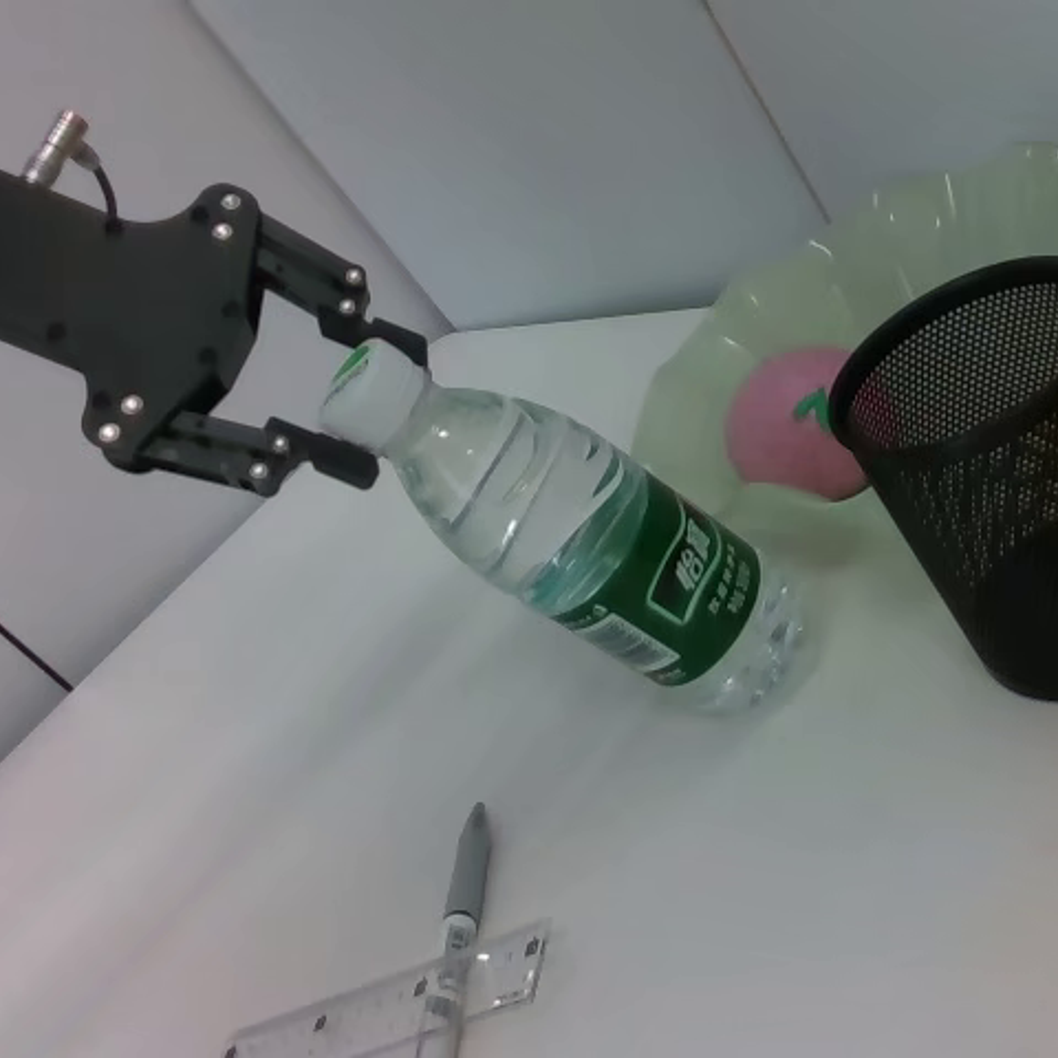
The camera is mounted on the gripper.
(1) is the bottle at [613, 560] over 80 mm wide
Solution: no
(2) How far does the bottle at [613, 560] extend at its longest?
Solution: 184 mm
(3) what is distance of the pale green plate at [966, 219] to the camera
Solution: 569 mm
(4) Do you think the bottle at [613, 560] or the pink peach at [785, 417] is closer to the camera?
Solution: the bottle
